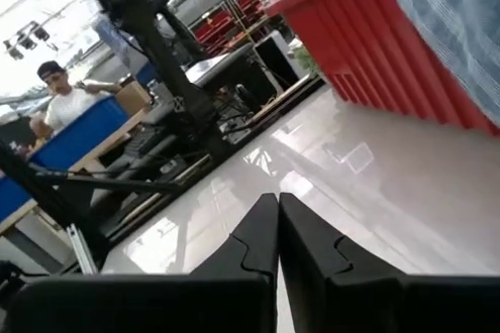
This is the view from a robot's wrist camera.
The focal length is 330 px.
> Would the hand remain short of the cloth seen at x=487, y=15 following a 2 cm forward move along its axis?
Yes
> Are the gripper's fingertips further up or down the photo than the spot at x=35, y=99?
Down
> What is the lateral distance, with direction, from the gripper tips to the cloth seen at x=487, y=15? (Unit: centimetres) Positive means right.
7.9
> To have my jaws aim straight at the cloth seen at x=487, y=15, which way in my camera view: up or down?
up
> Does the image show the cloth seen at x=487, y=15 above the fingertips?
Yes
